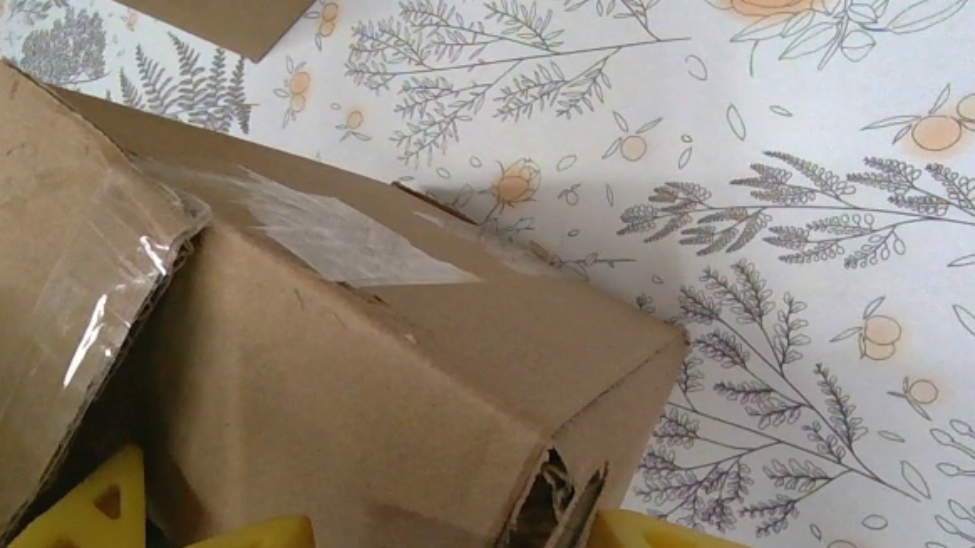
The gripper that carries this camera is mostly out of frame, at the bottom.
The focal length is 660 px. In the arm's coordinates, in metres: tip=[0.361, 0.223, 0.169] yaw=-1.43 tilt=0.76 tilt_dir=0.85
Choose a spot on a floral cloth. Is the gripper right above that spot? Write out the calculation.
Floral cloth: at (701, 99)
Spot straight below the gripper: (452, 545)
Offset right in the picture ≈ 0.013 m
Offset up in the picture ≈ 0.116 m
Picture right, in the arm's axes = (cos(yaw), sin(yaw)) = (cos(-1.43), sin(-1.43)) = (0.140, -0.990)
Picture up, in the arm's axes = (-sin(yaw), cos(yaw)) = (0.990, 0.140)
Move = offset right × picture right + offset up × picture up = 0.013 × (0.140, -0.990) + 0.116 × (0.990, 0.140) = (0.117, 0.003) m
New position = tip + move = (0.361, 0.223) + (0.117, 0.003) = (0.478, 0.226) m
Distance to move = √(0.117² + 0.003²) = 0.117 m
Lined up (within 0.02 m)? 0.117 ≥ 0.02, so no
